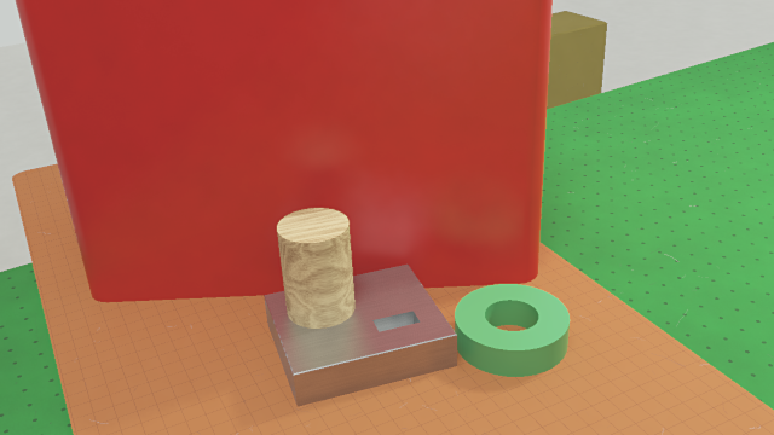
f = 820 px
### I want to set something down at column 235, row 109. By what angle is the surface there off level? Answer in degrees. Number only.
90

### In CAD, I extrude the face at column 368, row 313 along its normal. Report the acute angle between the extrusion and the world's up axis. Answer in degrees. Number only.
0

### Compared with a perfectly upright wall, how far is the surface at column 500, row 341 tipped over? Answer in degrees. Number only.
90

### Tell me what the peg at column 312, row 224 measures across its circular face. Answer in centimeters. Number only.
4.1

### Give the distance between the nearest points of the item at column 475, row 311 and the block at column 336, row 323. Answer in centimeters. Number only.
0.5

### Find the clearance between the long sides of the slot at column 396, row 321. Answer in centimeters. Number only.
1.2

